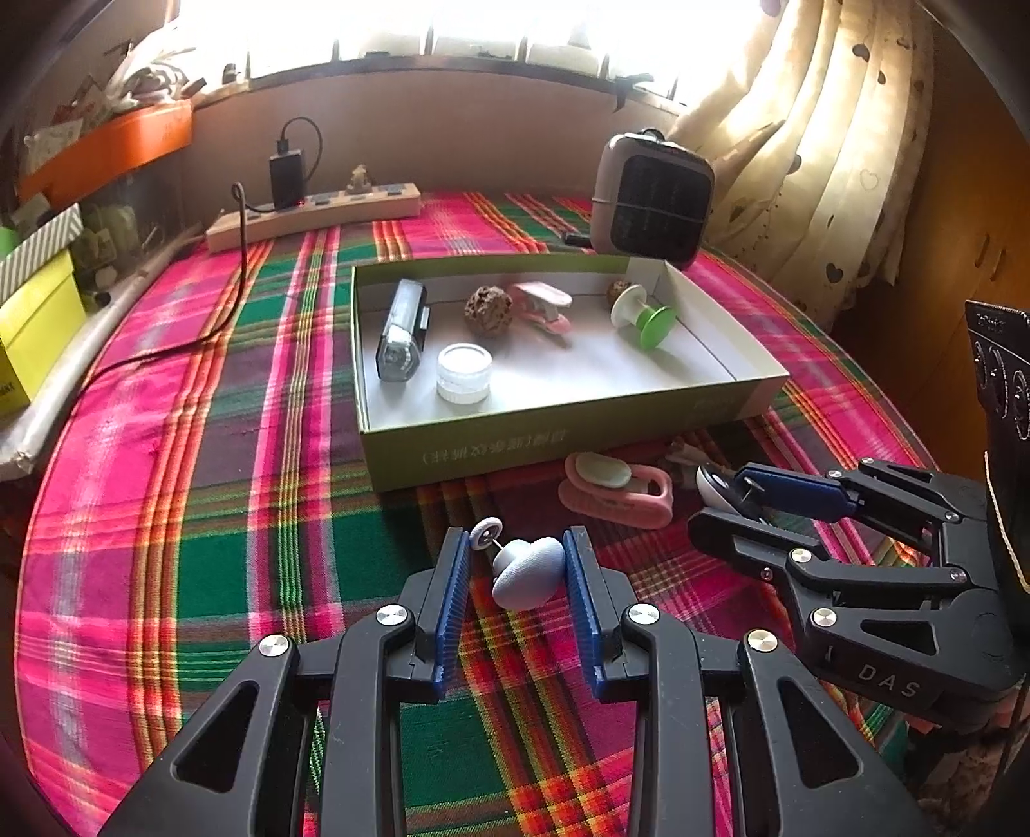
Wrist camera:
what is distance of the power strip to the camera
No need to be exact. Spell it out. thirty-six centimetres
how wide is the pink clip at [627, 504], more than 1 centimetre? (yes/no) yes
